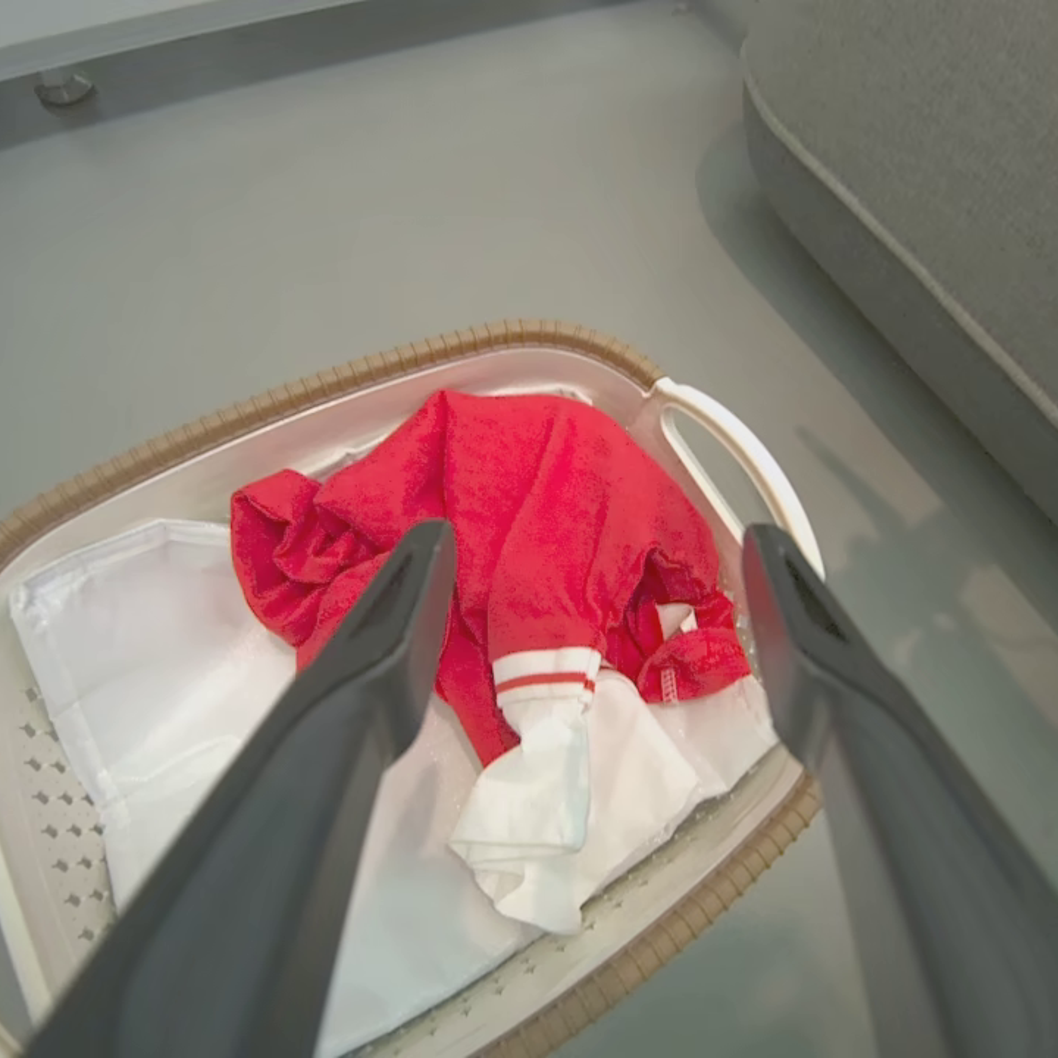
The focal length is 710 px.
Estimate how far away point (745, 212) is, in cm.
57.2
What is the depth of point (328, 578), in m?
0.29
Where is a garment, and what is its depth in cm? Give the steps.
Position in the image: (581, 531)
Opposite edges: (407, 421), (582, 778)
Apparent size = √((582 - 407)² + (778 - 421)²) = 398 px
Physical size ≈ 15.8 cm
Depth = focal length × physical size / apparent size = 710 × 15.8 / 398 = 28.2 cm
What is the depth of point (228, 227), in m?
0.49
